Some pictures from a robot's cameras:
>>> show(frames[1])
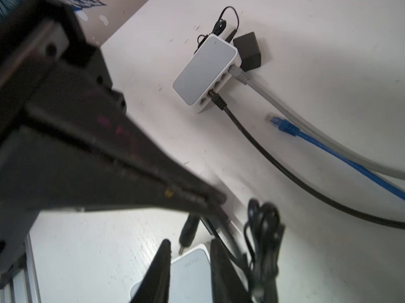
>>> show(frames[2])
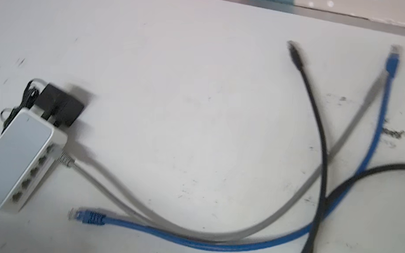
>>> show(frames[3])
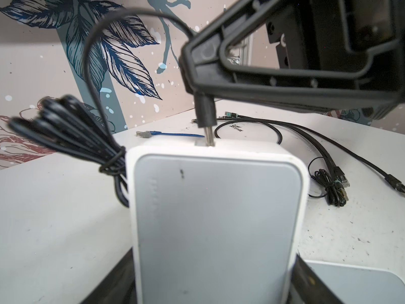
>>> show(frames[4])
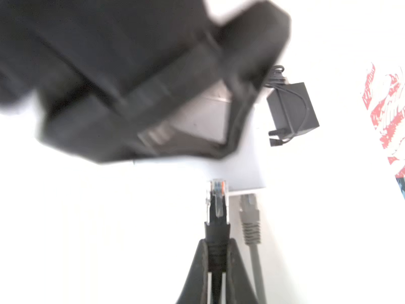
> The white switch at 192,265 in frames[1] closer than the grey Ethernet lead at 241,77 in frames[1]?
Yes
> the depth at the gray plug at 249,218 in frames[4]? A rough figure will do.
It's roughly 128 mm from the lens.
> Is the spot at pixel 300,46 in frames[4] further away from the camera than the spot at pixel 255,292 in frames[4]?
Yes
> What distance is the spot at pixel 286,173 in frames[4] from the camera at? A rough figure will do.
Its depth is about 173 mm.
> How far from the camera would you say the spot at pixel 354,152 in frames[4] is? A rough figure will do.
It's 238 mm away.
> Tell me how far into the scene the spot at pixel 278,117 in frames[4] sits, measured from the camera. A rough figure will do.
Roughly 152 mm.
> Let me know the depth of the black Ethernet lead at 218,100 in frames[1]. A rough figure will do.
The camera is 252 mm from the black Ethernet lead at 218,100 in frames[1].
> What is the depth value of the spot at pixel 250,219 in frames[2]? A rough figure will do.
Roughly 289 mm.
